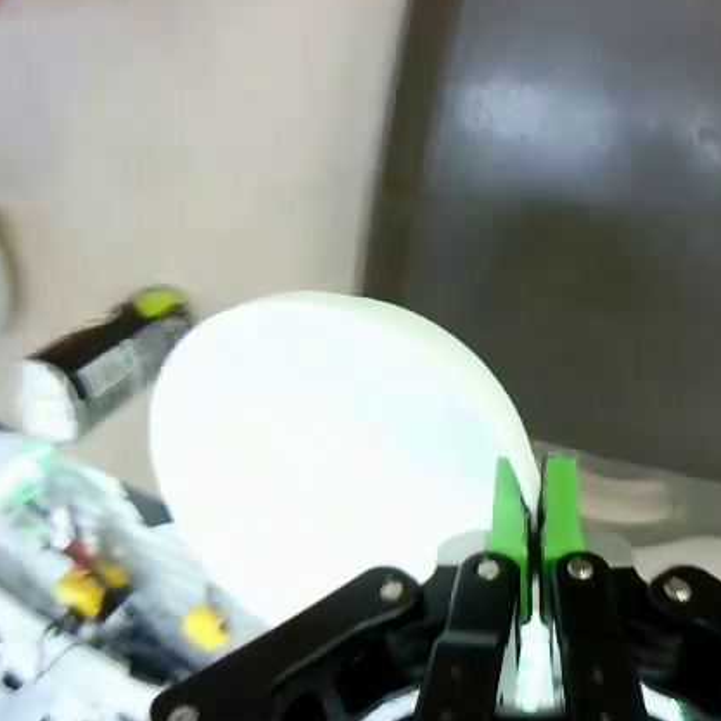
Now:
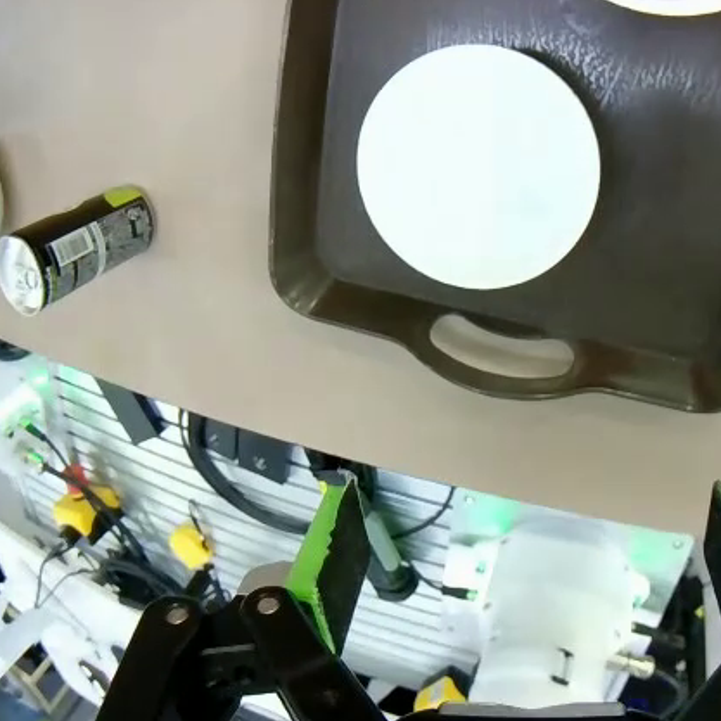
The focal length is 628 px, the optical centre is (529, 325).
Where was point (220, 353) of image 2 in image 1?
hidden
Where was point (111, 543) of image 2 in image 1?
[120, 621]
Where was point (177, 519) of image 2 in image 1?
[192, 601]
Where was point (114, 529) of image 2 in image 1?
[124, 607]
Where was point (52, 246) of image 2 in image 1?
[85, 373]
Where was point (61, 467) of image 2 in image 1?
[64, 544]
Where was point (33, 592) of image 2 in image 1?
[35, 658]
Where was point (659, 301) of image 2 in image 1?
out of view
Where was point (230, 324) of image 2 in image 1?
hidden
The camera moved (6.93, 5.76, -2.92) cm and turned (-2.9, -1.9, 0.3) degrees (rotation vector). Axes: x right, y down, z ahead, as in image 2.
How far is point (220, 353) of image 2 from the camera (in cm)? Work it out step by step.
In image 1: hidden, so can't triangulate
Depth: about 41.9 cm
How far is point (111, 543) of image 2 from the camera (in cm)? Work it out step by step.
In image 1: (120, 621)
Lens distortion: too large to triangulate
Depth: about 74.8 cm
